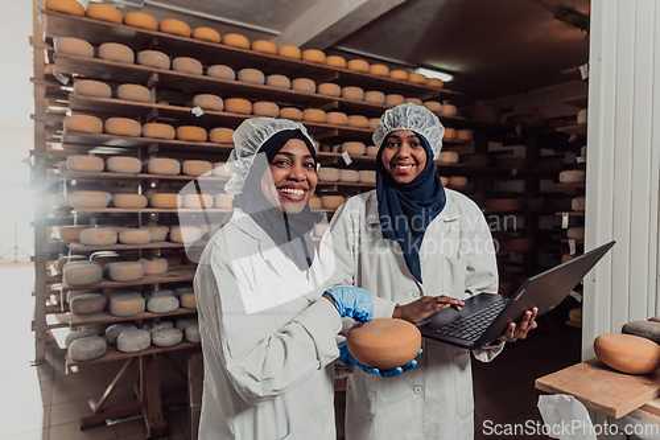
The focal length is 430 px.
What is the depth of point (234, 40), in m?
3.166
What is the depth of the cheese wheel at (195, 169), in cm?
294.7
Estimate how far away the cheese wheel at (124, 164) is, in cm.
278.7
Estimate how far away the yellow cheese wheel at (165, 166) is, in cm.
286.9
